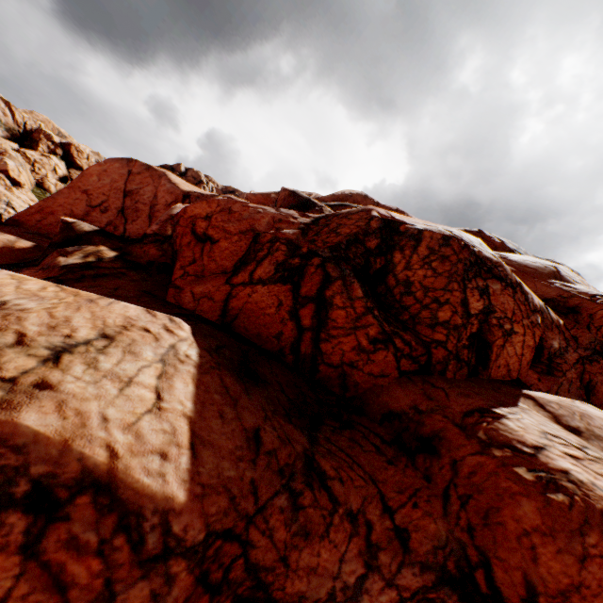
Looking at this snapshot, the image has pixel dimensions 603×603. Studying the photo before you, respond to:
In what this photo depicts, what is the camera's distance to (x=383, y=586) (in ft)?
21.4

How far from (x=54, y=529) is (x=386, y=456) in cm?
747

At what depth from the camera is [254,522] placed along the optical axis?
5.85 meters

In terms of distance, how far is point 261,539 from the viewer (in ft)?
19.2

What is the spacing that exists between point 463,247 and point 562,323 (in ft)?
31.6

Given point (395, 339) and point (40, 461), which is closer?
point (40, 461)

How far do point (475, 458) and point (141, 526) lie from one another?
786 centimetres

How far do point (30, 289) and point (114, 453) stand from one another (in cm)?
442

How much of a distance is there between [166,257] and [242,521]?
568 inches

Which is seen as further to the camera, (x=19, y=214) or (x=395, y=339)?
(x=19, y=214)

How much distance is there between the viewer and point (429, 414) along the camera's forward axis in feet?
31.6

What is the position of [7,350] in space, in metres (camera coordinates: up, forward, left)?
(-0.79, 4.91, 4.80)

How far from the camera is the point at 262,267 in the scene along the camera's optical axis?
12.6 m

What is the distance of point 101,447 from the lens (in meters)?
4.56

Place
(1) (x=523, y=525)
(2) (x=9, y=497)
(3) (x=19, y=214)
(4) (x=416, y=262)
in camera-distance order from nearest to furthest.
(2) (x=9, y=497), (1) (x=523, y=525), (4) (x=416, y=262), (3) (x=19, y=214)

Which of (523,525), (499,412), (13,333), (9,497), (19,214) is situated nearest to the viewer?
(9,497)

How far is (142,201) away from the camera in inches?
1078

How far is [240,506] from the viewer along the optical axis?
5551 mm

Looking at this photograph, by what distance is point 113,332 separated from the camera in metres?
6.14

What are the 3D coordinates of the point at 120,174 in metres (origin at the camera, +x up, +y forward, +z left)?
(12.14, 28.89, 17.38)

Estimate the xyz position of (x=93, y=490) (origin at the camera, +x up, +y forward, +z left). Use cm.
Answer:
(-271, 433, 298)

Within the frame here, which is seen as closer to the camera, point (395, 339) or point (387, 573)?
point (387, 573)

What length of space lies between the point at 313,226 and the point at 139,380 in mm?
10625
